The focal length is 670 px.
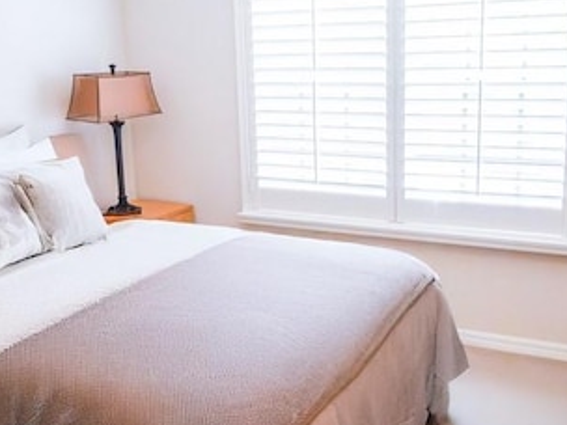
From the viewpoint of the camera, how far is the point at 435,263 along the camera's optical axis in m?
3.48

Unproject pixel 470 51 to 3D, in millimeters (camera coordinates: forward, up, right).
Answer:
(3145, 777, 905)

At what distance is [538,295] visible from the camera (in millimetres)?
3239

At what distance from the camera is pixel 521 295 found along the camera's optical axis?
3280 millimetres

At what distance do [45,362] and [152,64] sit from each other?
2657 mm

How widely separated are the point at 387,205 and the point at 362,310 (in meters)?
1.49

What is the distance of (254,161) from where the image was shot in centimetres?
389

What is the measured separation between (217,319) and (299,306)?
0.88 ft

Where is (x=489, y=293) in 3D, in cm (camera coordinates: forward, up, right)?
(336, -42, 106)

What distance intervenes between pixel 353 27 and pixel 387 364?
1.92 meters

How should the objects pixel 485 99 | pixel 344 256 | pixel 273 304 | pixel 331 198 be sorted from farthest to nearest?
pixel 331 198 → pixel 485 99 → pixel 344 256 → pixel 273 304

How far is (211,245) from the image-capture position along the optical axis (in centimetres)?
288

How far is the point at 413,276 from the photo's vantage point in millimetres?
2483

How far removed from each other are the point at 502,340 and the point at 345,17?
6.07ft

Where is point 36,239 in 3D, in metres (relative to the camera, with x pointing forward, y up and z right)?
(2.76, -0.11, -0.99)

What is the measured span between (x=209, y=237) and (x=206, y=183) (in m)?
1.13

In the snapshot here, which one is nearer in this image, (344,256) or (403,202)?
(344,256)

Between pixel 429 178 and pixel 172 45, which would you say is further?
pixel 172 45

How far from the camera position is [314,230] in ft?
12.5

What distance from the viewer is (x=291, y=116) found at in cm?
370

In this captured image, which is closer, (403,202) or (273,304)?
(273,304)

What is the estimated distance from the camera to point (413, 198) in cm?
347

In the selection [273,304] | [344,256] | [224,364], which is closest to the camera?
[224,364]
